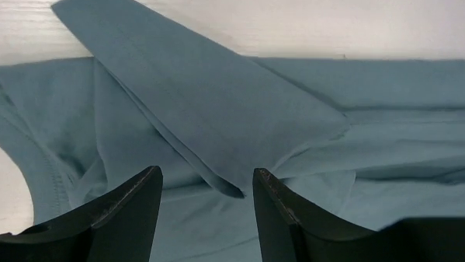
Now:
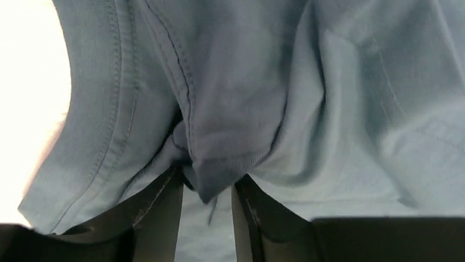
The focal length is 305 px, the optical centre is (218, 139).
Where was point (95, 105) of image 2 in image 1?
[47, 215]
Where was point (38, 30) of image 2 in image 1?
[12, 182]
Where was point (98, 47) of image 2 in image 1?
[44, 184]
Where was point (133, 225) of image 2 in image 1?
on the gripper
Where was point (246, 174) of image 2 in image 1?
on the gripper
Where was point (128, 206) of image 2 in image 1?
on the gripper
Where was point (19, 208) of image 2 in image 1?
out of view
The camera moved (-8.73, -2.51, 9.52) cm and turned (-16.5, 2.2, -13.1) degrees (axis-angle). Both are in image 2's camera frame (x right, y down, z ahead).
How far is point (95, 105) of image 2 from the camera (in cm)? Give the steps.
Same point in image 1: (47, 215)
Lens distortion: small
Corrected for the turn = (47, 215) rotated by (16.5, -2.2, 13.1) degrees = (30, 85)
Parallax in x = 30 − 95 = -65 px
Pixels from centre = 30 − 218 = -188 px
Depth = (focal length × move right − pixels from centre × move ahead) / parallax = (305 × (-8.73) − (-188) × 9.52) / (-65) = (-2662.65 − (-1789.76)) / (-65) = -872.89 / (-65) = 13.4 cm
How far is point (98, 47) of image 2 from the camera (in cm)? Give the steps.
Same point in image 1: (44, 184)
Lens distortion: small
Corrected for the turn = (44, 184) rotated by (16.5, -2.2, 13.1) degrees = (29, 52)
Parallax in x = 29 − 98 = -69 px
Pixels from centre = 29 − 218 = -189 px
Depth = (focal length × move right − pixels from centre × move ahead) / parallax = (305 × (-8.73) − (-189) × 9.52) / (-69) = (-2662.65 − (-1799.28)) / (-69) = -863.37 / (-69) = 12.5 cm
